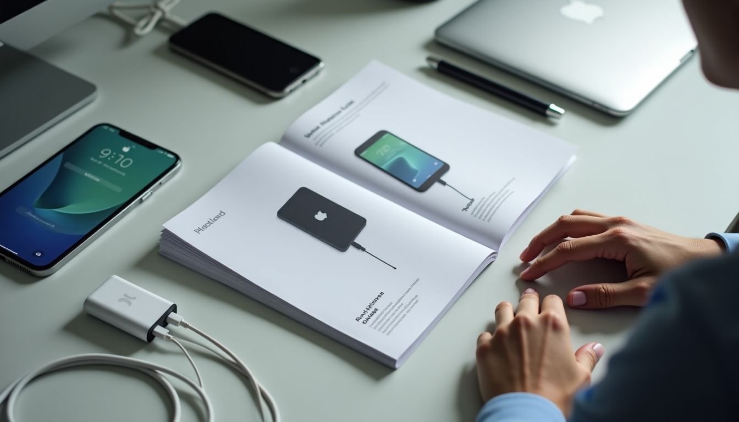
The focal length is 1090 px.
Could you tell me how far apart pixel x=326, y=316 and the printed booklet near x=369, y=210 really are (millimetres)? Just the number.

122

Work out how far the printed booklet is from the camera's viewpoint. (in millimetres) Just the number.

949

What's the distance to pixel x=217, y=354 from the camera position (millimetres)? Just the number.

853

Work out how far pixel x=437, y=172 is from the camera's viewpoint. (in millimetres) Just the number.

989

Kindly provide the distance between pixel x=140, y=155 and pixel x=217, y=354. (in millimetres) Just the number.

234

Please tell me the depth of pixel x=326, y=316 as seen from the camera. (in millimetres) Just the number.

867

